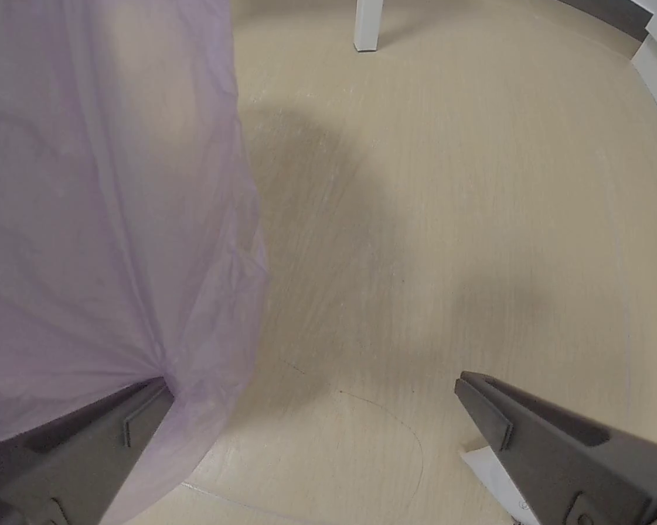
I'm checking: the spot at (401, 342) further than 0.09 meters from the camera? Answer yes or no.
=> Yes
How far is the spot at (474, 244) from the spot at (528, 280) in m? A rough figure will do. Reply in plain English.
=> Just about 0.06 meters.
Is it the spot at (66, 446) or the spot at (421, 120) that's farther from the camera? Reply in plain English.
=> The spot at (421, 120) is the farther one.
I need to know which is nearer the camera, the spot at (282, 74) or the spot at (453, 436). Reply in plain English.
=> The spot at (453, 436) is in front.
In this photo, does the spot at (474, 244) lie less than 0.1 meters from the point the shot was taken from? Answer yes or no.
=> No
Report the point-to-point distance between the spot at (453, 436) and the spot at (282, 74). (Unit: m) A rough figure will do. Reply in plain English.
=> roughly 0.40 meters
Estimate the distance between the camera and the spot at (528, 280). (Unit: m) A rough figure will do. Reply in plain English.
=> Roughly 0.24 meters.
